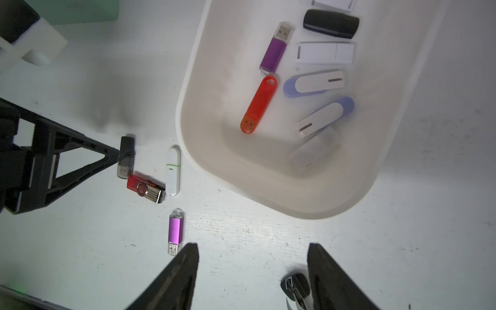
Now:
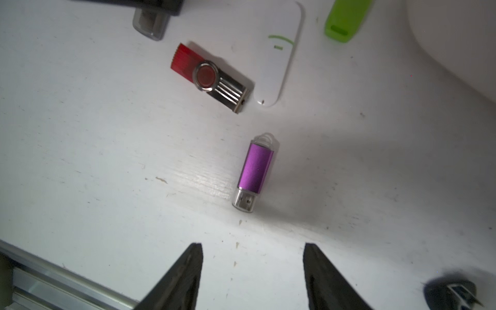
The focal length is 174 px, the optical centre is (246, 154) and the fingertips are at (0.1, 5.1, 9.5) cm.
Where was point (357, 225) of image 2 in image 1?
[235, 251]
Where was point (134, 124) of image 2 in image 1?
[116, 217]
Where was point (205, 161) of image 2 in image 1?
[152, 230]
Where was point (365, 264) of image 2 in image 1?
[246, 274]
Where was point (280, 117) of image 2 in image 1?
[183, 199]
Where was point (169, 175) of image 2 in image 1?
[136, 241]
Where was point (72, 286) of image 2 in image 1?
out of view
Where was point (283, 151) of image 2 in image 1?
[187, 216]
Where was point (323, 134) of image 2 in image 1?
[204, 204]
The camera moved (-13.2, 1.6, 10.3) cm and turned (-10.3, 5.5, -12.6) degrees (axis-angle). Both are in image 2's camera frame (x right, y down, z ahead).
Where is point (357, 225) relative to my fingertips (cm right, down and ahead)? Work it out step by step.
Same point in image 1: (235, 251)
Lens distortion: small
Corrected for the turn = (235, 251) rotated by (10.3, -5.5, 12.6) degrees = (203, 209)
Parallax in x = 203 − 357 = -154 px
Pixels from centre = 203 − 246 = -43 px
Depth = (focal length × move right − pixels from centre × move ahead) ÷ parallax = (174 × (-13.2) − (-43) × 10.3) ÷ (-154) = (-2296.8 − (-442.9)) ÷ (-154) = -1853.9 ÷ (-154) = 12.0 cm
Right of the camera ≈ 7.6 cm
Down from the camera ≈ 4.6 cm
Offset = (right, down, depth) − fingertips = (7.6, 4.6, 12.0) − (0.1, 5.1, 9.5) = (7.5, -0.5, 2.5) cm
Would the fingertips close on that exact spot? no
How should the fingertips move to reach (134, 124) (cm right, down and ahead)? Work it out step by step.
Same point in image 1: (116, 217)
Lens distortion: small
Corrected for the turn = (116, 217) rotated by (10.3, -5.5, 12.6) degrees = (85, 155)
Parallax in x = 85 − 134 = -49 px
Pixels from centre = 85 − 246 = -161 px
Depth = (focal length × move right − pixels from centre × move ahead) ÷ parallax = (174 × (-13.2) − (-161) × 10.3) ÷ (-49) = (-2296.8 − (-1658.3)) ÷ (-49) = -638.5 ÷ (-49) = 13.0 cm
Right of the camera ≈ -8.4 cm
Down from the camera ≈ -2.1 cm
Offset = (right, down, depth) − fingertips = (-8.4, -2.1, 13.0) − (0.1, 5.1, 9.5) = (-8.5, -7.2, 3.5) cm
Would the fingertips close on that exact spot? no
